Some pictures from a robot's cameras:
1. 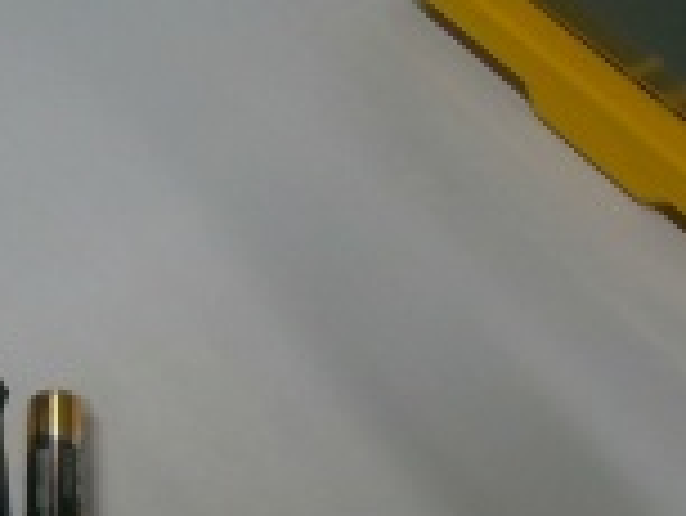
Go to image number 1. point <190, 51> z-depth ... 352 mm
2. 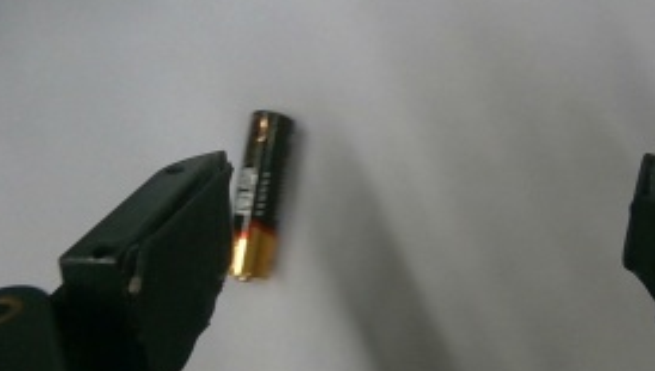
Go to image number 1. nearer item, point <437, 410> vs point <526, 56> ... Point <437, 410>
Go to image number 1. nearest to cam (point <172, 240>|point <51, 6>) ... Point <172, 240>
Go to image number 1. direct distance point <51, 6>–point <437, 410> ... 211 mm
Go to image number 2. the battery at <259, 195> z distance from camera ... 154 mm
